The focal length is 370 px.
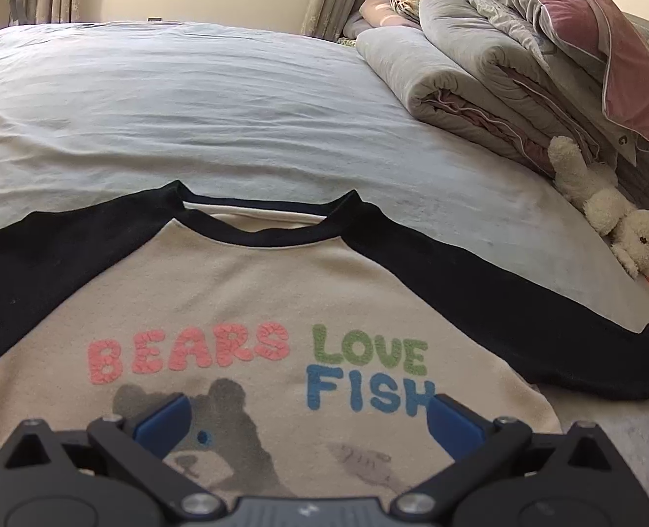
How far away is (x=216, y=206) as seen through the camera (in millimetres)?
274

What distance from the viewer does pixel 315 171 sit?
1.217ft

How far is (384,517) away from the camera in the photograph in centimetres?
5.1

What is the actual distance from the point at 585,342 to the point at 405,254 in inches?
8.59

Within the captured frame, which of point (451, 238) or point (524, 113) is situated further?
point (524, 113)

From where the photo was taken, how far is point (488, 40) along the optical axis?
55.4 centimetres

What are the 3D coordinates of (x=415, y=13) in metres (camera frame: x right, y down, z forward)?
(0.439, -1.222, 1.433)

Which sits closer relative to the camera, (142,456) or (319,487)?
(142,456)

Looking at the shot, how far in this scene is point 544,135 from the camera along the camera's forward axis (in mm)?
654

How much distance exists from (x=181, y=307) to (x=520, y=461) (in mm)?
186

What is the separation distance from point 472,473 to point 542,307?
32.0cm

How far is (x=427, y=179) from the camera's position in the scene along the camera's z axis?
44.2 centimetres

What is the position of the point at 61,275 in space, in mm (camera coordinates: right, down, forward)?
(-160, 2, 183)

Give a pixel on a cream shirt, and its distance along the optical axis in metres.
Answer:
(262, 283), 0.233 metres

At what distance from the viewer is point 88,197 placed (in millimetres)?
254

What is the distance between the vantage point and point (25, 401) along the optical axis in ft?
0.42

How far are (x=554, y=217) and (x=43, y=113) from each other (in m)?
0.77

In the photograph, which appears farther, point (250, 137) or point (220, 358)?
point (250, 137)
